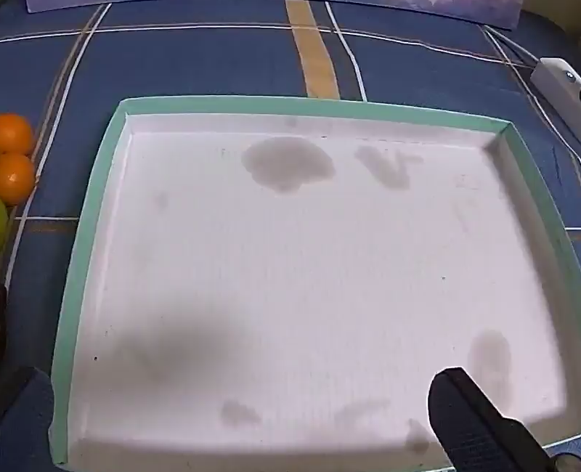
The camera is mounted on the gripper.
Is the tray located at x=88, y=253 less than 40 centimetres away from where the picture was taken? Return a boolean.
True
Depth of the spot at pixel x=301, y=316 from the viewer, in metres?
0.233 metres.
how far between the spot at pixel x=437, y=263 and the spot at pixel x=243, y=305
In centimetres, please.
12.1 centimetres.
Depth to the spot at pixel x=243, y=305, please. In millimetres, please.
233 millimetres.
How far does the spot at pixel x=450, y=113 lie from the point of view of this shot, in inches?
12.1 inches.
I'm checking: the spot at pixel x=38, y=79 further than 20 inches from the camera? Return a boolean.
False
